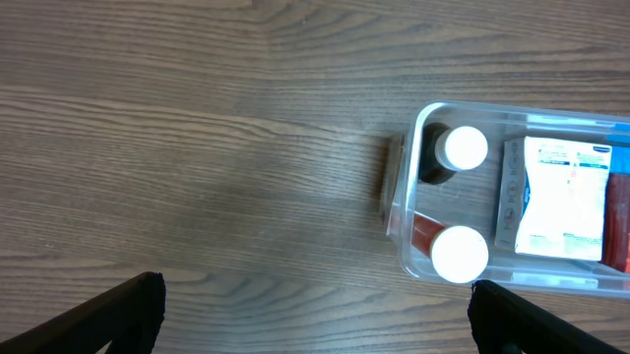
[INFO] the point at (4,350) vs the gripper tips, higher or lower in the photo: lower
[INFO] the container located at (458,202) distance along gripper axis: 21.5 centimetres
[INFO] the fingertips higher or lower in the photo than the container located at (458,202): lower
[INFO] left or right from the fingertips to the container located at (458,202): right
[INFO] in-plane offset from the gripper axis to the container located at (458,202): right by 14.7 centimetres, down by 9.6 centimetres
